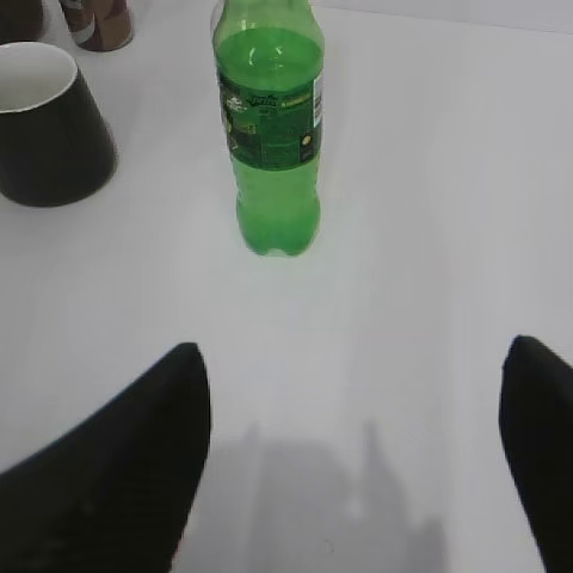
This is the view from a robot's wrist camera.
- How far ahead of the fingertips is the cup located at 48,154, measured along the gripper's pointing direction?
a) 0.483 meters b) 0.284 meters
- b) 0.284 meters
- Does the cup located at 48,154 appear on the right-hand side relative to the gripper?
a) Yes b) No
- b) No
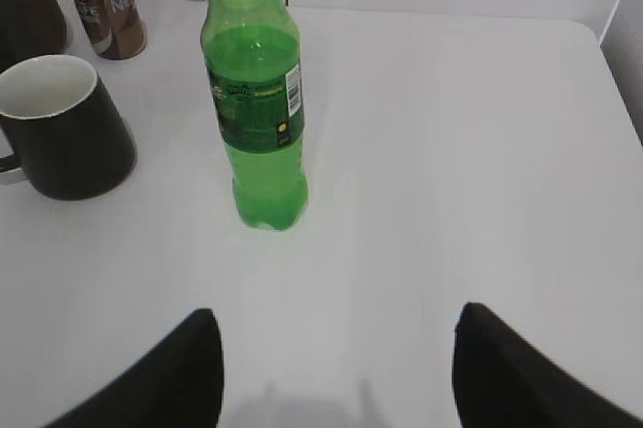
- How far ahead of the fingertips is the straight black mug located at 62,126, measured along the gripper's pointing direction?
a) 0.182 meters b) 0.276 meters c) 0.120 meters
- b) 0.276 meters
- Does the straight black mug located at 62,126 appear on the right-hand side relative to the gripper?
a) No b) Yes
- a) No
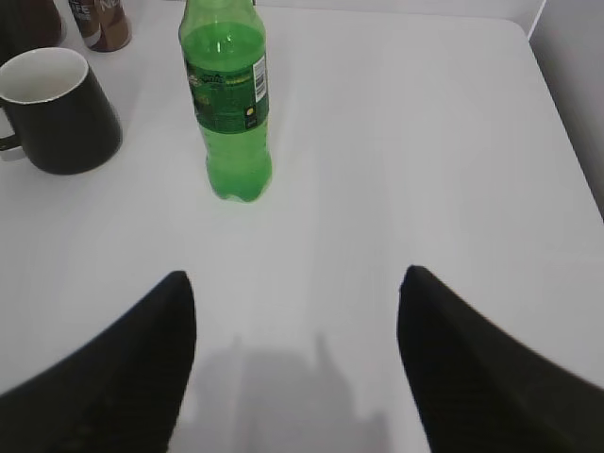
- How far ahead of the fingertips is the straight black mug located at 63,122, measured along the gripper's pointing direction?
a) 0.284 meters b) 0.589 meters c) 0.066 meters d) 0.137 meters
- a) 0.284 meters
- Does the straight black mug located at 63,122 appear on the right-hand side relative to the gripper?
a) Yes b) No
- b) No
